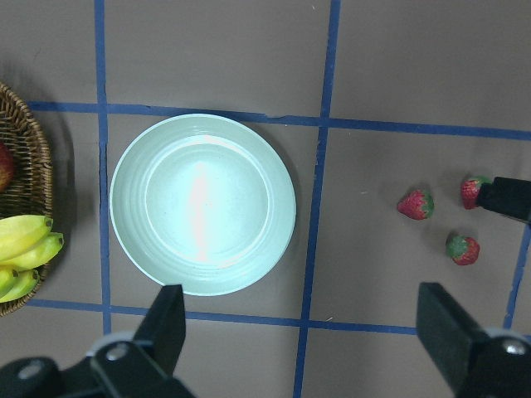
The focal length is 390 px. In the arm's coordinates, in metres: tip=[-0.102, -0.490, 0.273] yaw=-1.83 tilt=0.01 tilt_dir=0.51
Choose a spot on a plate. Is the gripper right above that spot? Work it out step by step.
Plate: at (202, 203)
Where the gripper would land: (290, 186)
Gap right in the picture ≈ -0.097 m
Gap up in the picture ≈ -0.021 m
Picture right, in the arm's axes = (cos(yaw), sin(yaw)) = (cos(-1.83), sin(-1.83)) = (-0.256, -0.967)
Picture up, in the arm's axes = (-sin(yaw), cos(yaw)) = (0.967, -0.256)
Move = gap right * picture right + gap up * picture up = -0.097 * (-0.256, -0.967) + (-0.021) * (0.967, -0.256) = (0.005, 0.099) m
Goal = tip + move = (-0.102, -0.490) + (0.005, 0.099) = (-0.097, -0.391) m
Distance to move = sqrt(0.005^2 + 0.099^2) = 0.099 m
Lined up (within 0.02 m)? 0.099 >= 0.02, so no
